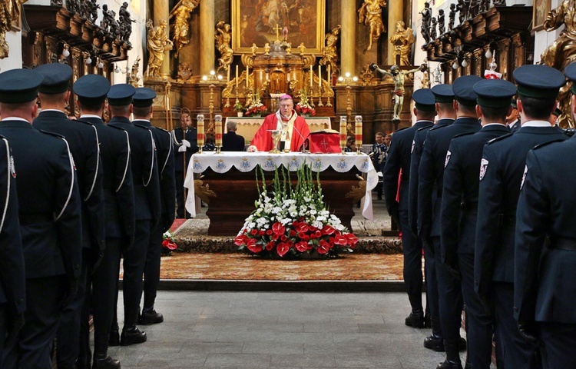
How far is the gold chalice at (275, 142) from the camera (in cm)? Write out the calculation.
Endpoints: (276, 129), (275, 153)
Real size: about 33.0 cm
Apparent size = sqrt((276 - 275)^2 + (153 - 129)^2) = 24 px
Focal length: about 820 px
Depth = focal length * real size / apparent size = 820 * 33.0 / 24 = 1127.5 cm
